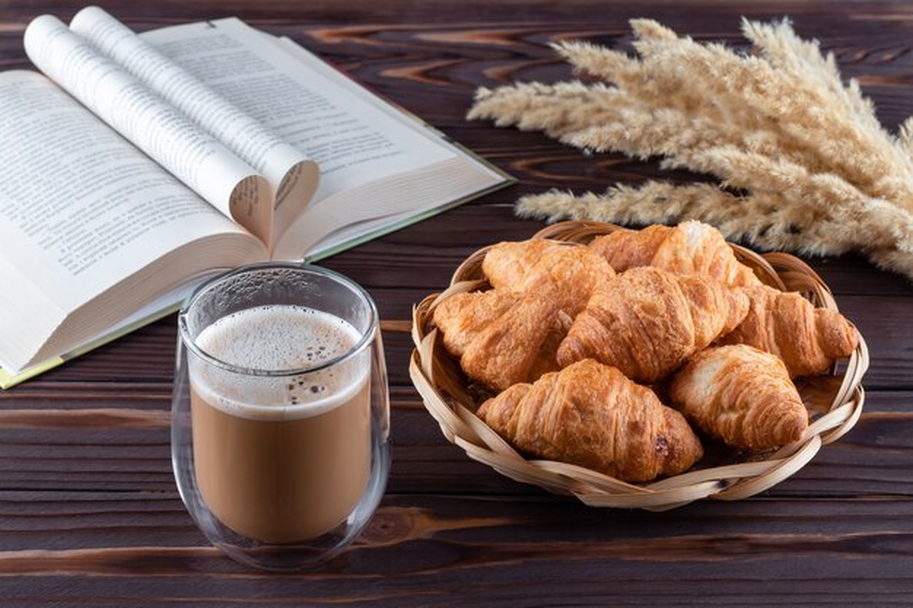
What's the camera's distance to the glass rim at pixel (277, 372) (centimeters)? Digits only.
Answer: 70.0
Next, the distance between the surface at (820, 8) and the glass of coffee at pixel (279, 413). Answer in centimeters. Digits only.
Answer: 75.7
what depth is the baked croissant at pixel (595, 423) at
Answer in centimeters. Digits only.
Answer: 75.9
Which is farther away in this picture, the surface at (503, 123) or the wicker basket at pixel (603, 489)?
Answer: surface at (503, 123)
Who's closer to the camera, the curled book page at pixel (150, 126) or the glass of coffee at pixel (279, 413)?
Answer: glass of coffee
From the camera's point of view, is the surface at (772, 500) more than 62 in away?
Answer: Nope.
